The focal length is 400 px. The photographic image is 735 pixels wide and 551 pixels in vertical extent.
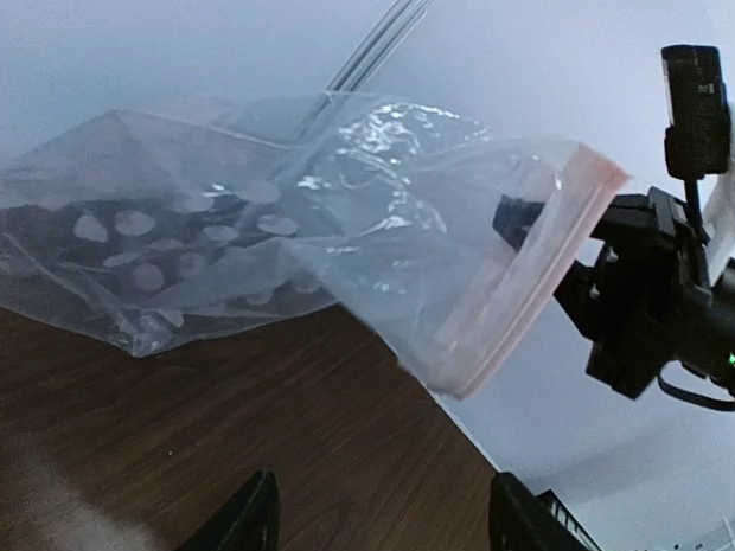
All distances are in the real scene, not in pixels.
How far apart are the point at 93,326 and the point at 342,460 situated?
0.881 feet

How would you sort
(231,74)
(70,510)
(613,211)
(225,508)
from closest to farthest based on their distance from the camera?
(225,508)
(613,211)
(70,510)
(231,74)

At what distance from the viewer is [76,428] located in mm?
226

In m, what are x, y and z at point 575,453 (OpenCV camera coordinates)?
(0.319, 0.273, 0.514)

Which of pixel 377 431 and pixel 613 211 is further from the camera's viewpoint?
pixel 377 431

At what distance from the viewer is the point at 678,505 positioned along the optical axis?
43.6 centimetres

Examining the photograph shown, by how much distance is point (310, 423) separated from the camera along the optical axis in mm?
379

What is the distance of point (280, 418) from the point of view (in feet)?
1.182

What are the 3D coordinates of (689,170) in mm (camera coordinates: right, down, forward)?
(122, -42, 114)

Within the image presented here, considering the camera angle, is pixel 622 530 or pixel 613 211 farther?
pixel 622 530

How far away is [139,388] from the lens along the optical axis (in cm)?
28.6

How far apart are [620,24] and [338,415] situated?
623 mm

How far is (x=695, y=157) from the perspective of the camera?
0.360 ft

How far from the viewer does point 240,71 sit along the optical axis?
44.3cm

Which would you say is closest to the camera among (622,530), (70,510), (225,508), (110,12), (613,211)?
(225,508)

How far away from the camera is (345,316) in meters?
0.550

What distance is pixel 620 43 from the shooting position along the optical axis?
402 millimetres

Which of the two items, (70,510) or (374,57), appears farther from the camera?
(374,57)

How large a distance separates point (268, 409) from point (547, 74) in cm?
53.6

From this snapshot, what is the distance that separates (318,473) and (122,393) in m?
0.190

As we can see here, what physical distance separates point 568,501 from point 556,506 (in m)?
0.022

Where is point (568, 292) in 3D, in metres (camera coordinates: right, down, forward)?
(0.096, 0.008, 0.174)

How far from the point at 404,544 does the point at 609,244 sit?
0.343m
